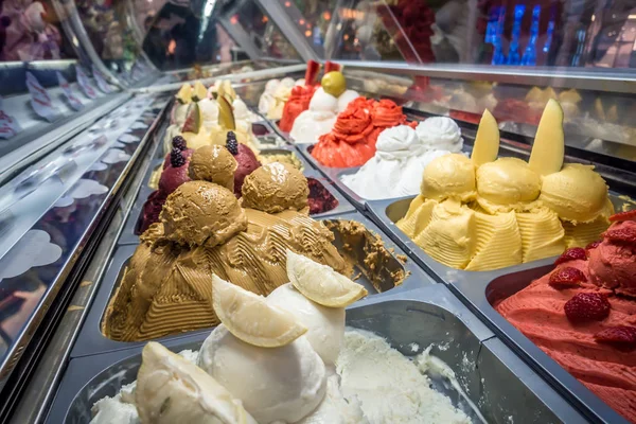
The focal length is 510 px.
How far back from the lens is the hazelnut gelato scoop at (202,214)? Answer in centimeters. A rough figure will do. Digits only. 41
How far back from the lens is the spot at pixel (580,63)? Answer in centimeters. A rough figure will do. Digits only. 57
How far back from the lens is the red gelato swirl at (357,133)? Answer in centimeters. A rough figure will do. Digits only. 85
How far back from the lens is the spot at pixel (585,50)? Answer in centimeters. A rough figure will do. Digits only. 56
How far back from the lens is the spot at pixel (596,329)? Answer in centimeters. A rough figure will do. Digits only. 38
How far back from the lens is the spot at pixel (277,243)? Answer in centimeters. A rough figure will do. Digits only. 45
